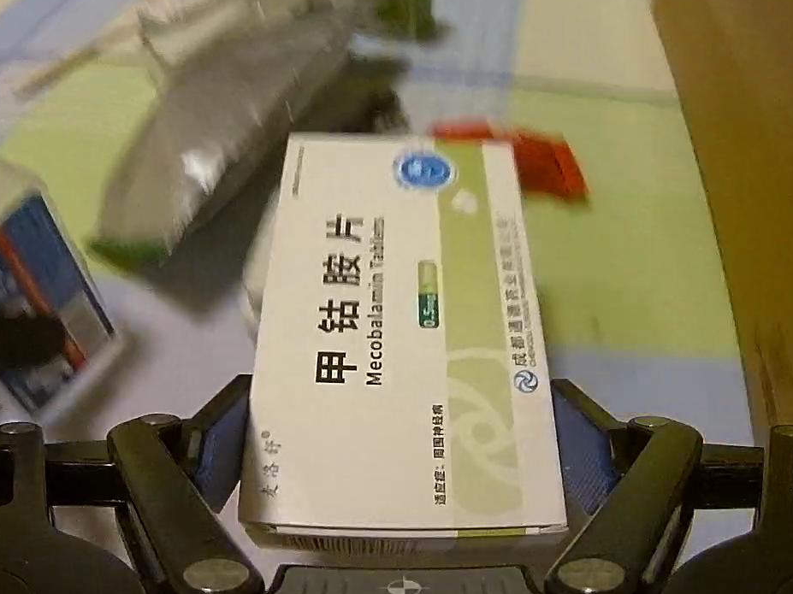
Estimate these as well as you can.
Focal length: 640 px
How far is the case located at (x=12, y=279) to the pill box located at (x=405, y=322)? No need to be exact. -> 13 centimetres.
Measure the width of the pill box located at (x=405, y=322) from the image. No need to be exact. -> 6 centimetres.
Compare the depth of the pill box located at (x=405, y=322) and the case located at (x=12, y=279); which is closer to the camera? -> The pill box.
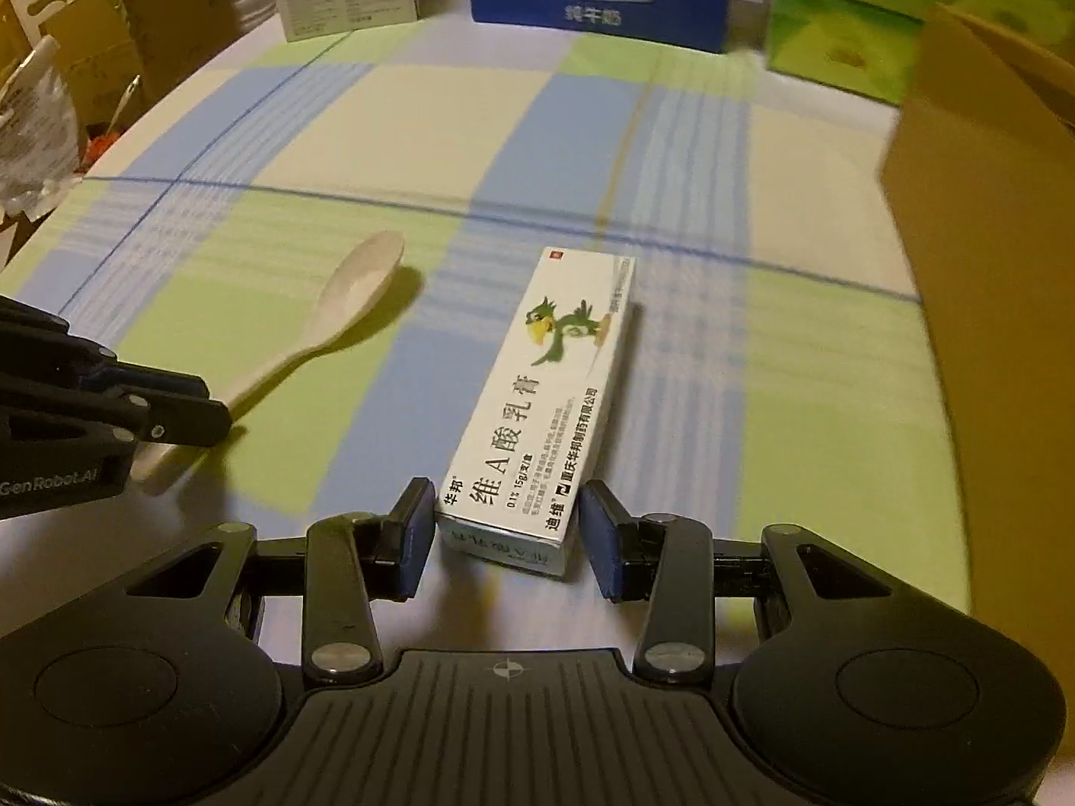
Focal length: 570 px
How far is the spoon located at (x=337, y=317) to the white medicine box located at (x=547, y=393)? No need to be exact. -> 12 centimetres.
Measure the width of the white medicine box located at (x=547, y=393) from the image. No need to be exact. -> 4 centimetres.
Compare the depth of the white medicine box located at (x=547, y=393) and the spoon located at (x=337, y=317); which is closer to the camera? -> The white medicine box.
